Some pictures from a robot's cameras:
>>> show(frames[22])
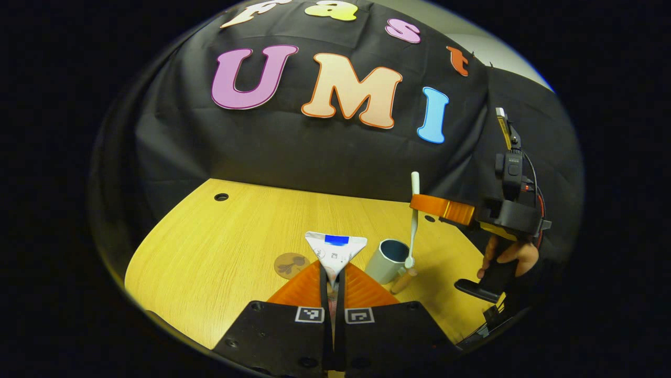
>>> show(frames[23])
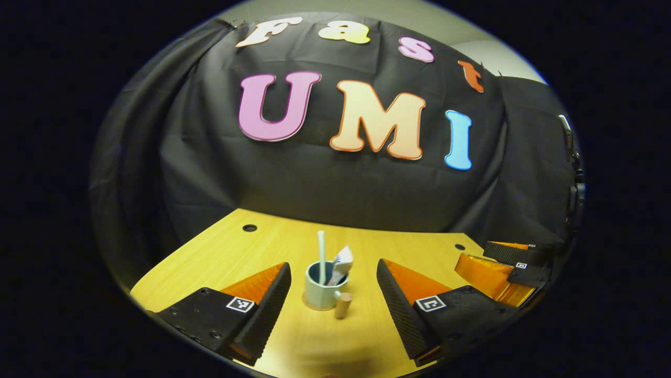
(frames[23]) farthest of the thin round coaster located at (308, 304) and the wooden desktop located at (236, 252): the wooden desktop
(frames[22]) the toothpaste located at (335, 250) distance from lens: 134 mm
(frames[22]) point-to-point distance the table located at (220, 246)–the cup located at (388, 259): 380 mm
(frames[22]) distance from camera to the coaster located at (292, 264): 337 mm
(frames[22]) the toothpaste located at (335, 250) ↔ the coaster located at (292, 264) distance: 261 mm
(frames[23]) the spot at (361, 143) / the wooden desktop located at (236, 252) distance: 557 mm
